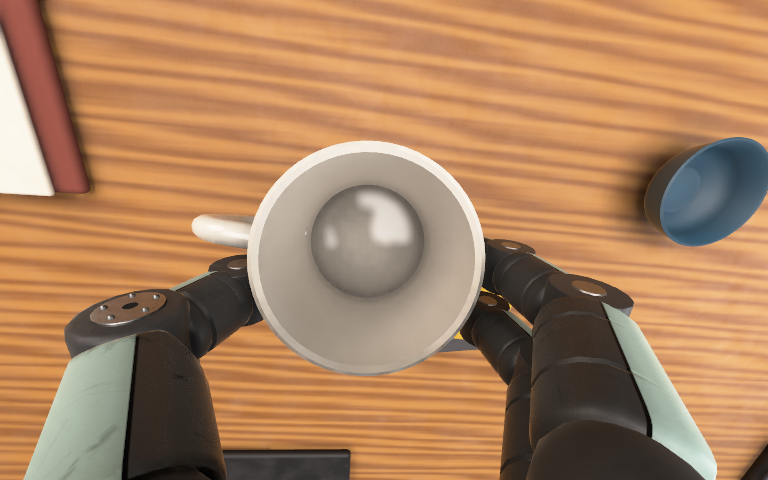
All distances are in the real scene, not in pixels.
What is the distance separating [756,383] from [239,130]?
890 mm

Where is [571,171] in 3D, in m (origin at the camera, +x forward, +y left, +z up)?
(0.324, -0.226, 0.082)

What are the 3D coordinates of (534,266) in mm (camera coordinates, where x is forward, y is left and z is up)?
(104, -58, -10)

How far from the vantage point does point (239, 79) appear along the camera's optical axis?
10.82 inches

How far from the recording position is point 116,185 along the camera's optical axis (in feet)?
0.99

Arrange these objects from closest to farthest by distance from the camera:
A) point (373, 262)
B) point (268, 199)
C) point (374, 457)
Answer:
point (268, 199)
point (373, 262)
point (374, 457)

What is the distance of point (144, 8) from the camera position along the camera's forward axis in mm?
252

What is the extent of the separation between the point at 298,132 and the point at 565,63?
0.966 ft

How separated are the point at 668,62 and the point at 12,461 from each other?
1.06 meters

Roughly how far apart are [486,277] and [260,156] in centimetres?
27.7

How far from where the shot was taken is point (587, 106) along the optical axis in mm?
301

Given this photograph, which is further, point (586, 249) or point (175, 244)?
point (586, 249)

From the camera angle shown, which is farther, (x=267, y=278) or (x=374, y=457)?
(x=374, y=457)

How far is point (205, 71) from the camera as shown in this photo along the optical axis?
27.1cm

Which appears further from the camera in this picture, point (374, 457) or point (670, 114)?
point (374, 457)

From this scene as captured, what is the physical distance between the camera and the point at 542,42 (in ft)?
0.91

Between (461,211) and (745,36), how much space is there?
44.8cm

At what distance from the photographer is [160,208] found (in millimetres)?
313

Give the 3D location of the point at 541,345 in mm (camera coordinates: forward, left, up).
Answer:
(69, -41, -27)

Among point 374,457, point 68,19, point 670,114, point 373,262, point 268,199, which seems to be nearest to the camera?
point 268,199

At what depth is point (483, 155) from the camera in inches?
12.30

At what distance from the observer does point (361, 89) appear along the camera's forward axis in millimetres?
284

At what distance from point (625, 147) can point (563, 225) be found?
109 mm
